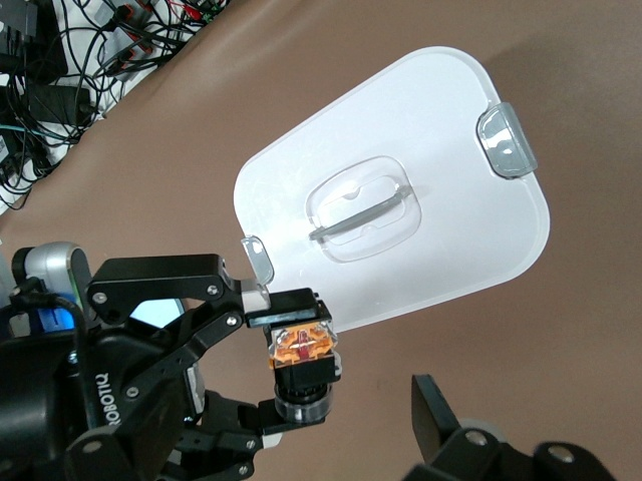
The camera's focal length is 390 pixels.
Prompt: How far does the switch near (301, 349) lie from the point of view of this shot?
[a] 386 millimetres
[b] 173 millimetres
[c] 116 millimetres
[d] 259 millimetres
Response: [d]

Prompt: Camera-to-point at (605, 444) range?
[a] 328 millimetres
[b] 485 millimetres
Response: [b]

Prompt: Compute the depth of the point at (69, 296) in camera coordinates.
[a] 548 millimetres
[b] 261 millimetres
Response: [b]

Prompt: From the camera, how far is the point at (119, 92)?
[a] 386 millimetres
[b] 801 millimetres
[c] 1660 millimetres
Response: [b]

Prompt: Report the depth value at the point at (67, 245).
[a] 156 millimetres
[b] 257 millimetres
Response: [b]

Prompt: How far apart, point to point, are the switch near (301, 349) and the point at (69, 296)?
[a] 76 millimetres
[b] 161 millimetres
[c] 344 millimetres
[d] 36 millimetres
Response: [b]

